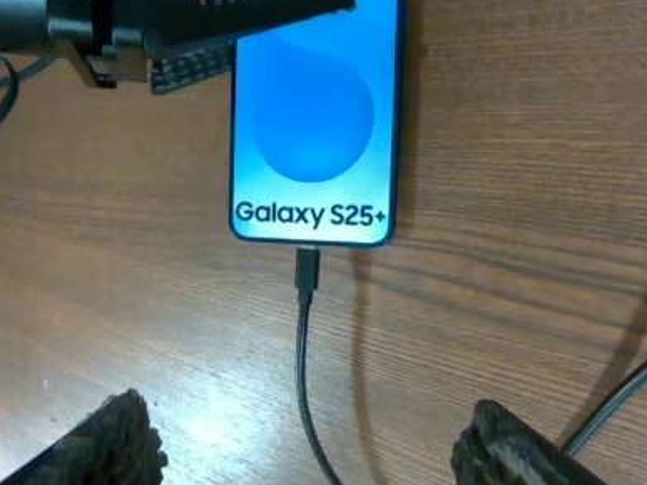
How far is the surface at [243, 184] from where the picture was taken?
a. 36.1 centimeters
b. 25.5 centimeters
b
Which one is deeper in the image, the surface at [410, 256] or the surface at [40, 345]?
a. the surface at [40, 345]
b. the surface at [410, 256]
a
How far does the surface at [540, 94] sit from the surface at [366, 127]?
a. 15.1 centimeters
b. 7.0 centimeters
b
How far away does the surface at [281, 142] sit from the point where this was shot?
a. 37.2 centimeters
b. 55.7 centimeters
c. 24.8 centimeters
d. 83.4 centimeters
c
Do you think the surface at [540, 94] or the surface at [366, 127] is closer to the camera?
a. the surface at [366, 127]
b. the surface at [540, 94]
b
